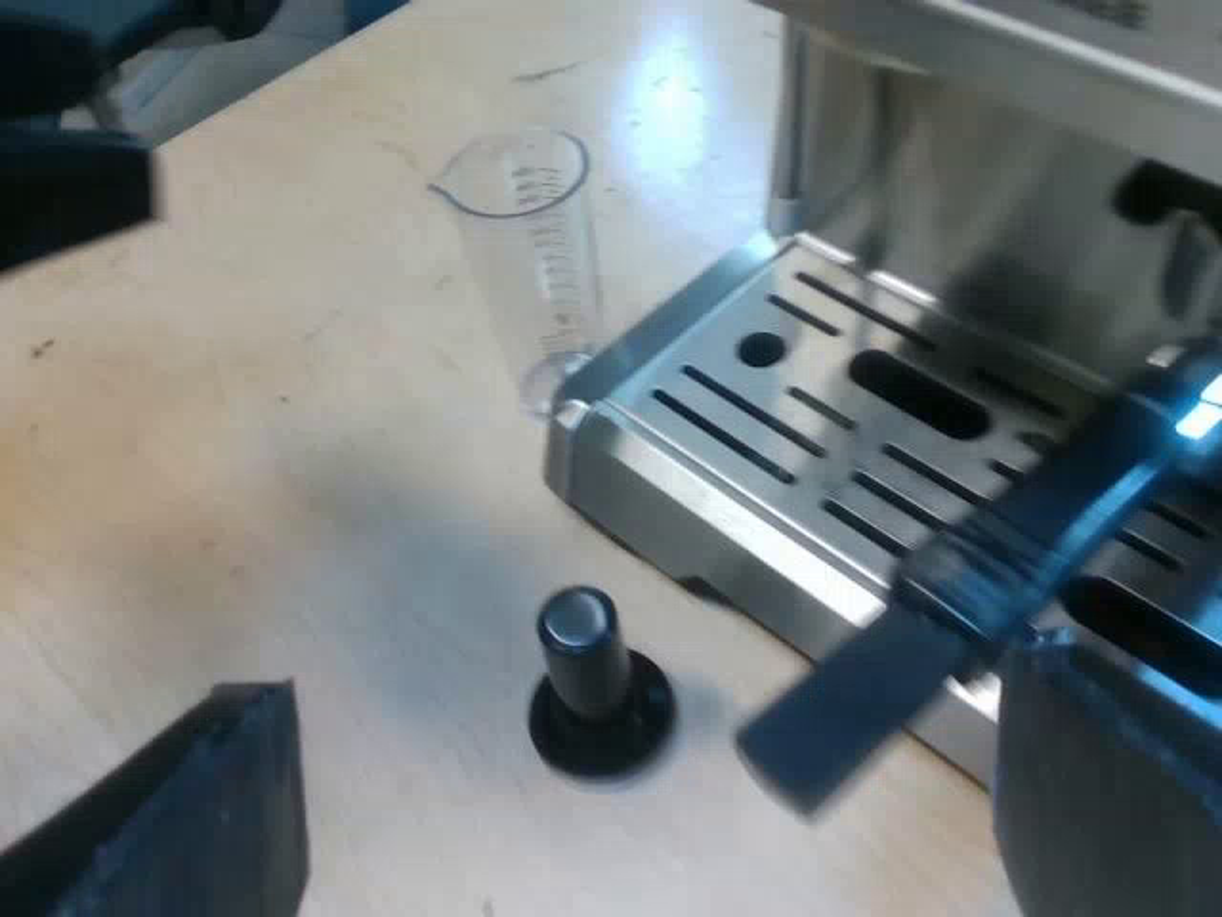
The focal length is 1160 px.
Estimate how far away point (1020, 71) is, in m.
0.214
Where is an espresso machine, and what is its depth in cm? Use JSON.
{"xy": [913, 430], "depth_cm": 39.6}
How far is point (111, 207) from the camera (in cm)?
28.8
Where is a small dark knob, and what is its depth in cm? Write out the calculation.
Pixel: (579, 629)
Edge pixels: (547, 663), (623, 645)
Size in the image = sqrt((623 - 547)**2 + (663 - 645)**2) = 78 px
True size ~ 2.4 cm
Distance = focal length * true size / size in the image = 1160 * 2.4 / 78 = 35.7 cm
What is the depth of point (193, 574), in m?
0.462
